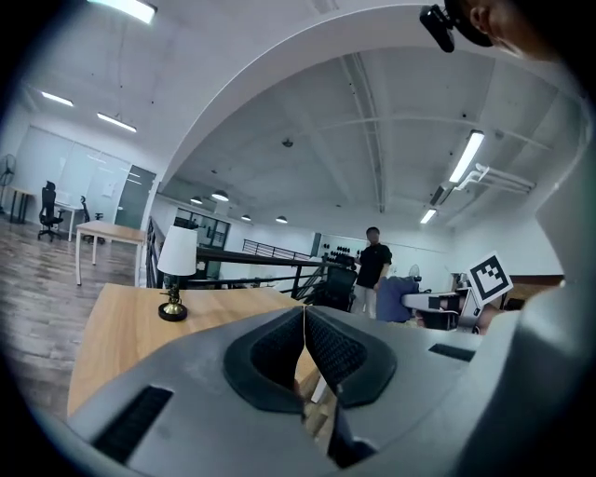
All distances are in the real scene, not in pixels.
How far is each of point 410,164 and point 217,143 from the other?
15.447 feet

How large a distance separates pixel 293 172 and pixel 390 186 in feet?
9.210

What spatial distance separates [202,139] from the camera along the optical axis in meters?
1.239

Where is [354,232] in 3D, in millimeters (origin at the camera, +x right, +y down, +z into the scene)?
(2099, -243, 5328)

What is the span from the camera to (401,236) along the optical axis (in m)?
4.578

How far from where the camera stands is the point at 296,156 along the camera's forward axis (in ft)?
10.663

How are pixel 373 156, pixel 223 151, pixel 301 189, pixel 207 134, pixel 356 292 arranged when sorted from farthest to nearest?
pixel 301 189
pixel 223 151
pixel 373 156
pixel 356 292
pixel 207 134

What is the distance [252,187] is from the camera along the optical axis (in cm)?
541.4

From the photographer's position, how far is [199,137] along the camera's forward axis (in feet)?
3.962

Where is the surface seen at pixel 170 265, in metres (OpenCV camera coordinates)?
(-0.457, 0.096, 0.388)

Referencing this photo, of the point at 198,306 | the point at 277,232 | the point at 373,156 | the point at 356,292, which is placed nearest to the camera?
the point at 198,306

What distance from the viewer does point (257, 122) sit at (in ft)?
7.607

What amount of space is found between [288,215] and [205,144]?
4.211m

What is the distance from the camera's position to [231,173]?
178.65 inches

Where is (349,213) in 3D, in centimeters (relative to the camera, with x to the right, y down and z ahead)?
(196.6, -100.0, 545.7)

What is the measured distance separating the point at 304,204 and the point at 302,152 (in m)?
3.090

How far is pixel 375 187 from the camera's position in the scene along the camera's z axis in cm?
361.0

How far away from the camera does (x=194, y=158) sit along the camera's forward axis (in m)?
3.702

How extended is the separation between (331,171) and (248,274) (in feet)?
21.269

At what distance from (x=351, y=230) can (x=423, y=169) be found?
3.353 meters

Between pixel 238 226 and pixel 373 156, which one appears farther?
pixel 238 226

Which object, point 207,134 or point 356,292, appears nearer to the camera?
point 207,134

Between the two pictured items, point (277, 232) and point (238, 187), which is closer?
point (238, 187)
